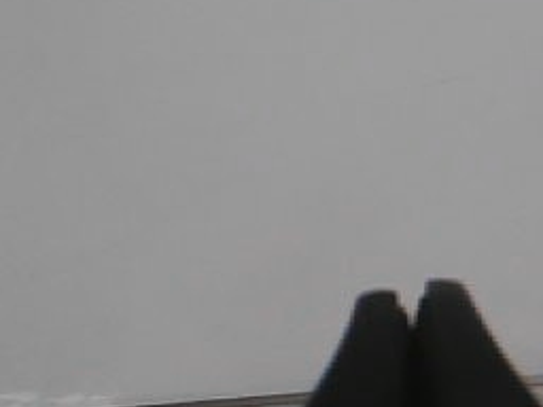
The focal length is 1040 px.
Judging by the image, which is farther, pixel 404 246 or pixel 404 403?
pixel 404 246

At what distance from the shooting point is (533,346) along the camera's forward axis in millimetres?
290

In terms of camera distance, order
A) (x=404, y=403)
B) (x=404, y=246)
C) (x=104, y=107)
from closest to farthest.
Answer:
(x=404, y=403) → (x=404, y=246) → (x=104, y=107)

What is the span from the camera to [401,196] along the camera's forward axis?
308 millimetres

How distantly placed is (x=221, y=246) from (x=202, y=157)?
0.029 metres

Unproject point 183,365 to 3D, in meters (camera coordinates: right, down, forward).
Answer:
(-0.025, 0.048, 0.326)

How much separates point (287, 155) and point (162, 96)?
4.8cm

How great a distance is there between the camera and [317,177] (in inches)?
12.54

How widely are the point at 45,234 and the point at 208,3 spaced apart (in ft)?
0.295

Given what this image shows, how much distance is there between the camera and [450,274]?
30.1 centimetres

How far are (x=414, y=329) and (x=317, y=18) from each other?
23.3 cm

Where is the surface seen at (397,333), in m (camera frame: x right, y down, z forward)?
(0.012, 0.013, 0.102)

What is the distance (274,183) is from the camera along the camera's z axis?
12.73 inches

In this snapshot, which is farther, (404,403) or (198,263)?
(198,263)

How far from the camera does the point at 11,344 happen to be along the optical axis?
0.348 m

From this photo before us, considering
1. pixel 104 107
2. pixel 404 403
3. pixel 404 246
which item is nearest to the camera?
pixel 404 403

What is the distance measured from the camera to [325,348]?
1.022ft

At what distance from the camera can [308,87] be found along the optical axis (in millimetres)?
323

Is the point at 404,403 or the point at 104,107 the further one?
the point at 104,107

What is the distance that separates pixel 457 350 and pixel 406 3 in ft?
0.760

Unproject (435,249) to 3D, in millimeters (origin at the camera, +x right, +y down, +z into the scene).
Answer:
(48, 14, 303)

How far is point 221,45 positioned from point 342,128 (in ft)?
0.165

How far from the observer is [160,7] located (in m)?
0.346
